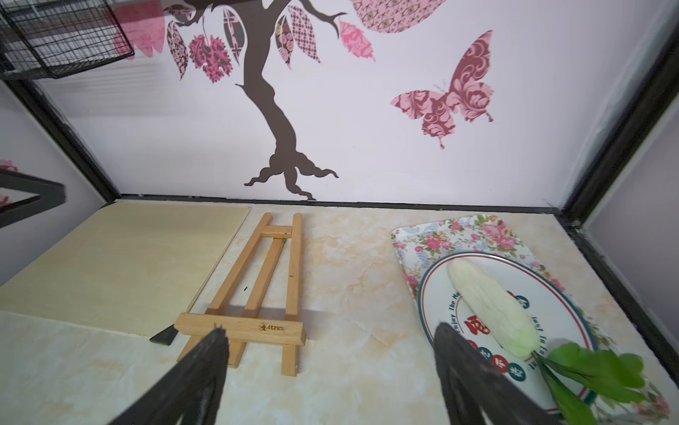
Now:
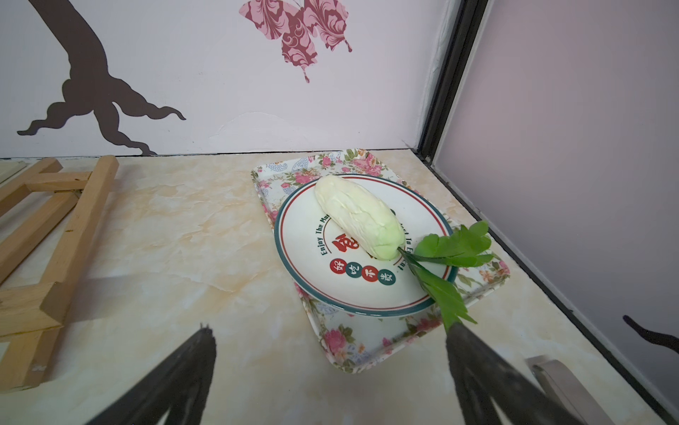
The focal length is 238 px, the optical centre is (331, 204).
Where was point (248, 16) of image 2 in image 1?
[397, 105]
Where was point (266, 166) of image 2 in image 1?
[402, 229]
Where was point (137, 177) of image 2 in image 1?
[311, 225]
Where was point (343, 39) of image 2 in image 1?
[484, 112]
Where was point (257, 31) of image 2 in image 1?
[403, 114]
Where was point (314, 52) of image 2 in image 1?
[452, 125]
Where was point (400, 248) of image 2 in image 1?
[534, 351]
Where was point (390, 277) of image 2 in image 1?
[521, 374]
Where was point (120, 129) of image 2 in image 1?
[296, 183]
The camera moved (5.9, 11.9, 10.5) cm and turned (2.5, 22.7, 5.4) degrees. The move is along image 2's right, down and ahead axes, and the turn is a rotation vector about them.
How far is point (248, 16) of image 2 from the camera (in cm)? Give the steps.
Same point in image 1: (397, 105)
Lens distortion: small, but non-square pixels can throw off triangulation
Depth ~ 38.1 cm
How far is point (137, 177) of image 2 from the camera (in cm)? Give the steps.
Same point in image 1: (311, 225)
Lens distortion: small
With the camera's turn undone = (311, 225) rotated by (-2.5, -22.7, -5.4) degrees = (210, 246)
Parallax in x = 210 - 137 = 73 px
Pixels from centre = 210 - 331 = -121 px
Depth = (focal length * move right - pixels from centre * move ahead) / parallax = (238 * 5.9 - (-121) * 10.5) / 73 = (1404.2 - (-1270.5)) / 73 = 2674.7 / 73 = 36.6 cm
